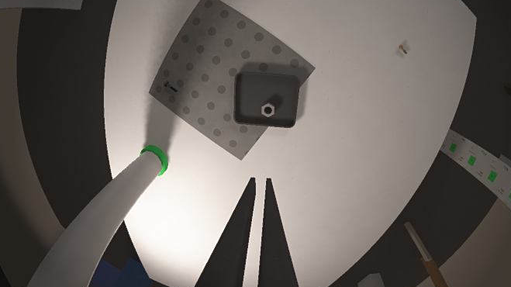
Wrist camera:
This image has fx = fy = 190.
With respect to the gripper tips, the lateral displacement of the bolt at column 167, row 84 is 0.23 m to the left.
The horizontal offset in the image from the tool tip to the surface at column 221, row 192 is 0.14 m to the left.
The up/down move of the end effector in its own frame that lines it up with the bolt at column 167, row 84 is 0.06 m up.
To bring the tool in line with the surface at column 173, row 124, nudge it left.
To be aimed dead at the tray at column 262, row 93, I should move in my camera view up.
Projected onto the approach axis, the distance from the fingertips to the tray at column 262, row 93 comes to 0.27 m.
